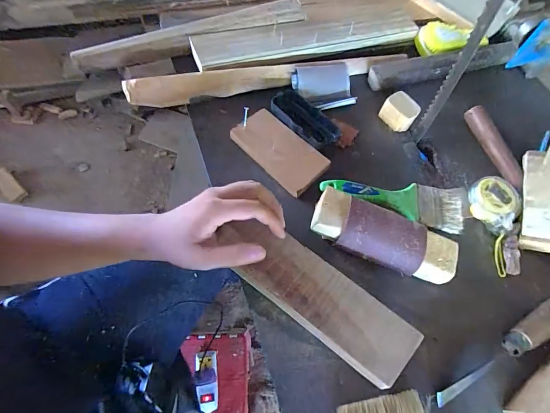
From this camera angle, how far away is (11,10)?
4.455 ft

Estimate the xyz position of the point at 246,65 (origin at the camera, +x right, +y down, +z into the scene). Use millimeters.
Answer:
(-42, -213, 511)

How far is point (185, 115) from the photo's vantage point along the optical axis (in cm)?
137.3

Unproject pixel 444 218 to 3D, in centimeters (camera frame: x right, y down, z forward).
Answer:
(22.8, 1.6, 43.7)

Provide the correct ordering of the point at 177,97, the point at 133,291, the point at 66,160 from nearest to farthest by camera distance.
the point at 177,97 < the point at 133,291 < the point at 66,160

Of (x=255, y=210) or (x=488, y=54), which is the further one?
(x=488, y=54)

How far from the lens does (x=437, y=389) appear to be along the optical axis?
348 mm

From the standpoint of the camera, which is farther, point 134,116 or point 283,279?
point 134,116

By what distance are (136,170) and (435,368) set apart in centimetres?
126.9

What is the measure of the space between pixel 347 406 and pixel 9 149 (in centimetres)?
150.7

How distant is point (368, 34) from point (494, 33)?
249mm

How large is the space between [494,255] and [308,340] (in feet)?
0.91

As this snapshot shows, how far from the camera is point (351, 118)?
52.0 cm

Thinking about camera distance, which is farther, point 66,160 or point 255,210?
point 66,160

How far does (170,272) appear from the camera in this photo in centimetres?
58.8

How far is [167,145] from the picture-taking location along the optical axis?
135.3cm

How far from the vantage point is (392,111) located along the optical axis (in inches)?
19.50

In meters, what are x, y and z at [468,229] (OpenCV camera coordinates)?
(0.267, 0.032, 0.447)

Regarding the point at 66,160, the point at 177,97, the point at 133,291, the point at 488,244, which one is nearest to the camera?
the point at 488,244

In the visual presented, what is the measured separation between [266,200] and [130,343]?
12.50 inches

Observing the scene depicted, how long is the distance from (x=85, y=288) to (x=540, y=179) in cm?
64.5

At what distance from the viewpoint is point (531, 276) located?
423mm

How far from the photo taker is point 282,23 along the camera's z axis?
1.822 feet
